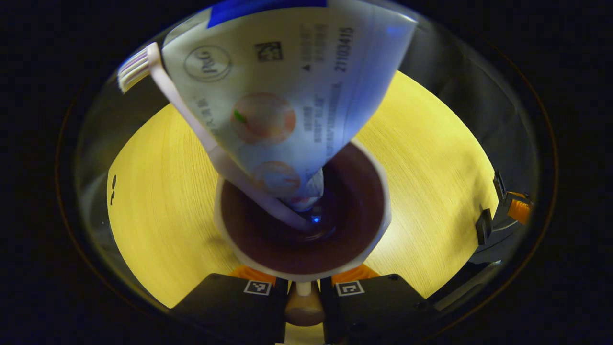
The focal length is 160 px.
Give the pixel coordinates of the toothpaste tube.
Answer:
(287, 96)

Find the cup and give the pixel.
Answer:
(335, 258)

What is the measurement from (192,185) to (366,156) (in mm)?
222

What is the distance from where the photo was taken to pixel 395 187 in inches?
6.88

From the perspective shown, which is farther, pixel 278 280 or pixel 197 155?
pixel 197 155

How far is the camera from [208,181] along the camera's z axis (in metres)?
0.178

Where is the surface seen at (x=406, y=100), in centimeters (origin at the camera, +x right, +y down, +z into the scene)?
(21.5, -18.3, 23.8)

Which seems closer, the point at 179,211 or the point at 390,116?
the point at 179,211

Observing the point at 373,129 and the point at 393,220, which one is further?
the point at 373,129

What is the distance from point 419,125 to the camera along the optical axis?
0.698 ft

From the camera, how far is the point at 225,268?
138 millimetres

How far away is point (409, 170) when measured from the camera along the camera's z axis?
0.182m

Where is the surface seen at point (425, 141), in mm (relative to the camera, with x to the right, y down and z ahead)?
(207, -68, 201)

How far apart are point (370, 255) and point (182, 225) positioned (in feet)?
0.832

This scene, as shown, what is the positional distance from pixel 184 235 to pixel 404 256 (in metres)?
0.302

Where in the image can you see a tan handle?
(304,309)

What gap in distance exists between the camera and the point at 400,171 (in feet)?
0.598

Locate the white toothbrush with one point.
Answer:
(189, 117)

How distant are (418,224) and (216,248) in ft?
0.873

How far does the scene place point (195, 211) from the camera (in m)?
0.164

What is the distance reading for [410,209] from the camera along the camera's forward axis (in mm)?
164
